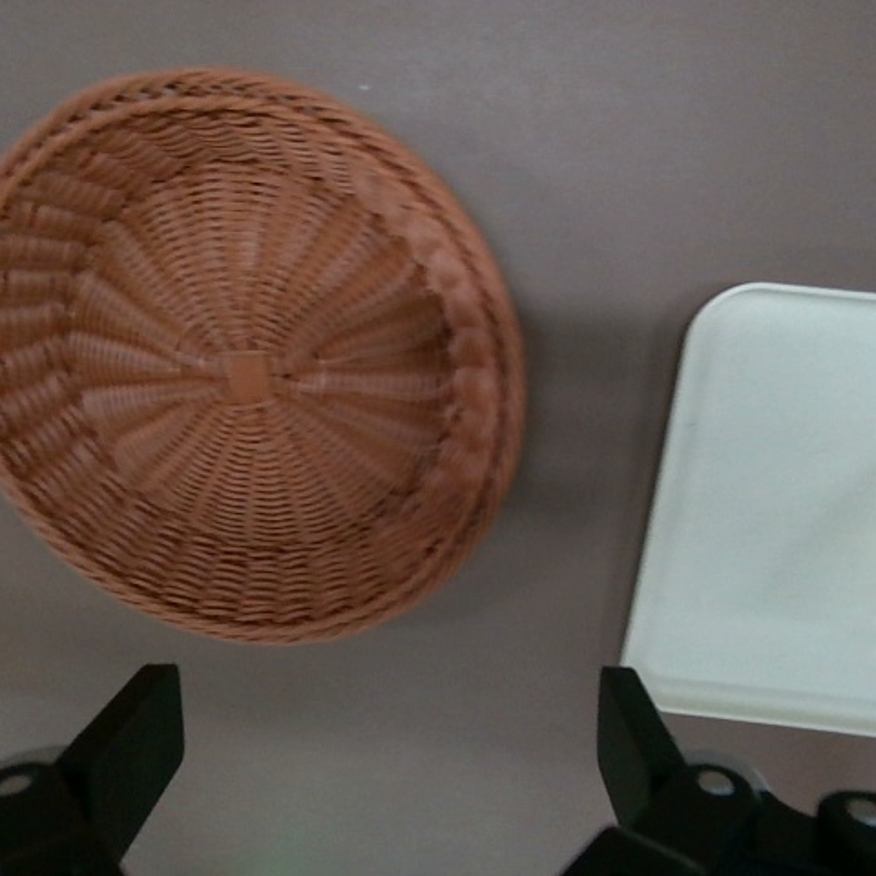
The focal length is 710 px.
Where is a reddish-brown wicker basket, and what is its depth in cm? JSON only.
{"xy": [238, 360], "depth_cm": 38.8}
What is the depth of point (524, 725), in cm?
47.1
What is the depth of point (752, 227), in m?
0.354
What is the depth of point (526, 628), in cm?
44.6
